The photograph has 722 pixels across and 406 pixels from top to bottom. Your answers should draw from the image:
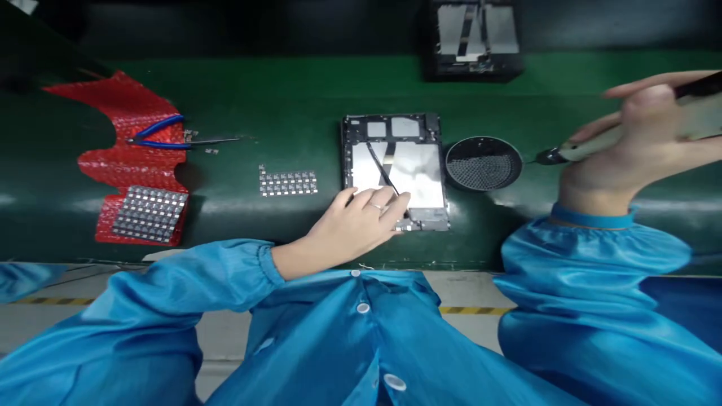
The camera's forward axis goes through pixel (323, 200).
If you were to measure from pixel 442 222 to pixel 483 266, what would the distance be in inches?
5.06

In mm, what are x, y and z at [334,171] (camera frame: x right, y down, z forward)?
(19, -65, 297)

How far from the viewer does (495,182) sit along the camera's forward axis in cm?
28.2

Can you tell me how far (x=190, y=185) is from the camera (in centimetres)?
31.1

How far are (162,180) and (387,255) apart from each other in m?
0.39

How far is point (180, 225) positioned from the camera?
298mm

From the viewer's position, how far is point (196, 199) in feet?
1.02

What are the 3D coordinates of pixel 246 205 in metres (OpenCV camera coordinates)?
(-0.130, 0.012, 0.298)

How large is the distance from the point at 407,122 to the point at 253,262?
34.4 cm

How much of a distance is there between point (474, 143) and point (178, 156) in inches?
19.48

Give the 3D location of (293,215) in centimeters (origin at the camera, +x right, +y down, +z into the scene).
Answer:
(-4.9, 3.2, 29.0)

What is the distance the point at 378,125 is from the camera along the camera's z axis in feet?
0.93

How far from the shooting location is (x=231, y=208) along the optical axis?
30.1 cm

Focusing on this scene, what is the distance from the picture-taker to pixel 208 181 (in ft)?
1.01

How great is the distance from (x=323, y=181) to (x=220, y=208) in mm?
187

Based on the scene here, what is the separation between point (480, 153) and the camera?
0.28m

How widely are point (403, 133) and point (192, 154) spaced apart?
366 millimetres

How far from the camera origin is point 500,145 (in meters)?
0.28
